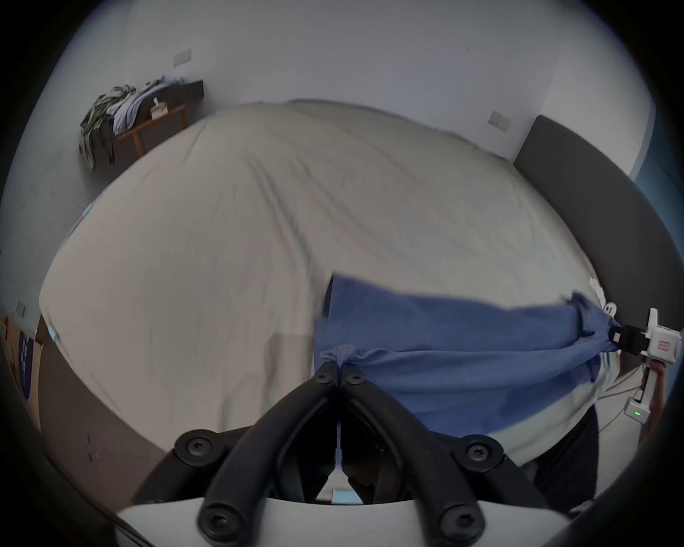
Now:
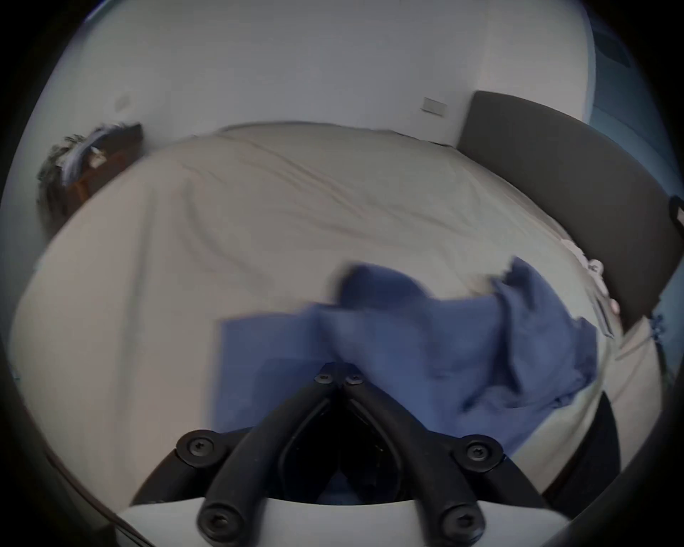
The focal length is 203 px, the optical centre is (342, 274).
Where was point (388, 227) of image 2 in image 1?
[486, 252]
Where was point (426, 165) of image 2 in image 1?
[497, 190]
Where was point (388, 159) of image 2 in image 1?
[470, 179]
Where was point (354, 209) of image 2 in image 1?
[465, 232]
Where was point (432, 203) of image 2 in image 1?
[506, 234]
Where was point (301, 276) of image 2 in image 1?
[449, 280]
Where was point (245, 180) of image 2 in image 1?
[374, 180]
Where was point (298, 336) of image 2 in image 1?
[456, 318]
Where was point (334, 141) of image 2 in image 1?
[424, 149]
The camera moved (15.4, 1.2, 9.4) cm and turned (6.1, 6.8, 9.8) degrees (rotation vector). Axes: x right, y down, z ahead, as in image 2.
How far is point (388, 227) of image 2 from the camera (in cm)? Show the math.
Match in image 1: (486, 252)
Lens distortion: too large to triangulate
Estimated depth ~ 24.2 cm
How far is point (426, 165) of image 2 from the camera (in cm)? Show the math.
Match in image 1: (497, 190)
Lens distortion: too large to triangulate
Estimated depth ~ 47.8 cm
